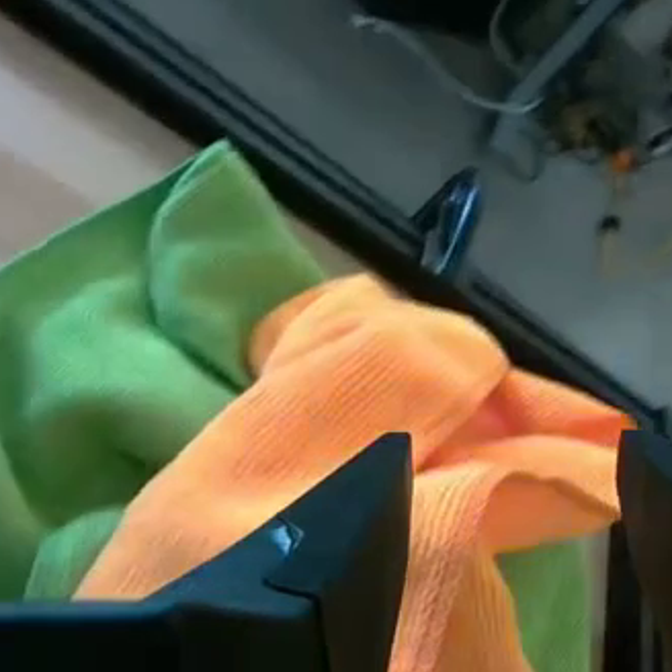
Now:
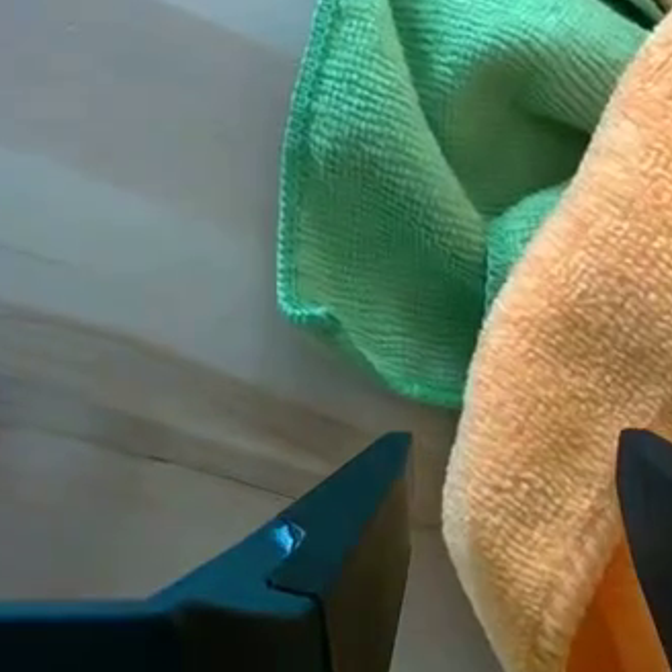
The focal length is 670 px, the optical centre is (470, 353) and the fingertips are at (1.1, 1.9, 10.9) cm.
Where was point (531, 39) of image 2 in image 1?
[123, 395]
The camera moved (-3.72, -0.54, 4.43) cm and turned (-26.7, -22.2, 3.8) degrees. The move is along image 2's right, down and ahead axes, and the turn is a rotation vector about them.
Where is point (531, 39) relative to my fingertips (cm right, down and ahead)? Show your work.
Match in image 1: (123, 395)
Lens distortion: small
Corrected for the turn = (123, 395) rotated by (26.7, 22.2, -3.8) degrees = (393, 92)
Disparity in x = 393 - 531 = -138 px
Pixels from centre = 393 - 470 = -77 px
Depth = (focal length * move right - pixels from centre * move ahead) / disparity = (670 * (-3.72) - (-77) * 4.43) / (-138) = (-2492.4 - (-341.11)) / (-138) = -2151.29 / (-138) = 15.6 cm
Right of the camera = (x - centre x) * depth / focal length = (531 - 470) * 15.6 / 670 = 1.4 cm
Down from the camera = (y - centre y) * depth / focal length = (39 - 353) * 15.6 / 670 = -7.3 cm
From the fingertips = (right, down, depth) - fingertips = (1.4, -7.3, 15.6) - (1.1, 1.9, 10.9) = (0.3, -9.2, 4.7) cm
If I closed now, would that point be between the fingertips? no
